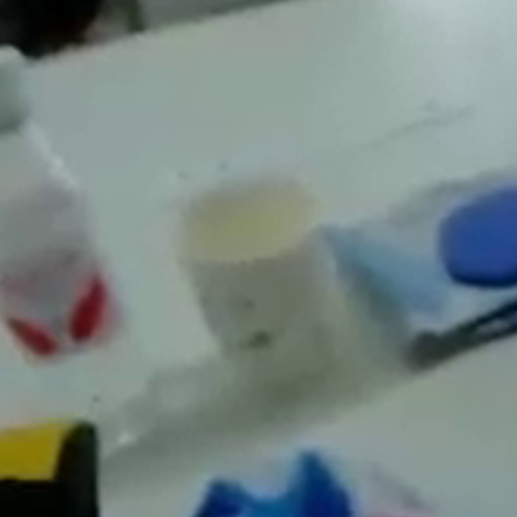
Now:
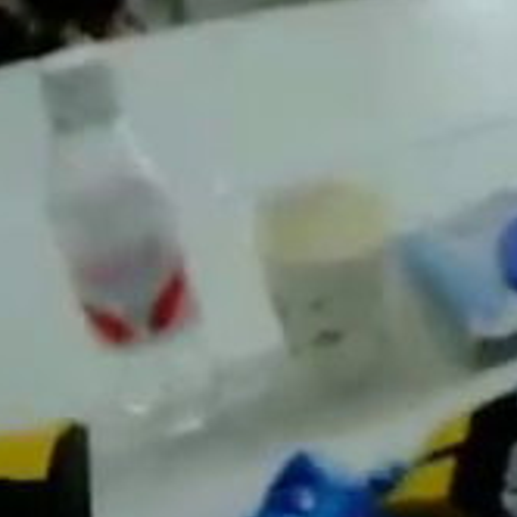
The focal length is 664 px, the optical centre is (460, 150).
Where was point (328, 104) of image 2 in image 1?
[272, 105]
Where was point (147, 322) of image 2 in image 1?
[70, 331]
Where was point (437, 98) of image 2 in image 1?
[382, 93]
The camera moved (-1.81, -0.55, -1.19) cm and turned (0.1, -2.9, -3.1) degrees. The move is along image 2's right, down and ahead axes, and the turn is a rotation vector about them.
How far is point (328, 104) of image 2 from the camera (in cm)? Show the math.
In image 1: (272, 105)
Lens distortion: too large to triangulate
Depth ≈ 64.3 cm
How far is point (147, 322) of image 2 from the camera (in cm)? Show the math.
In image 1: (70, 331)
Lens distortion: too large to triangulate
Depth ≈ 23.6 cm
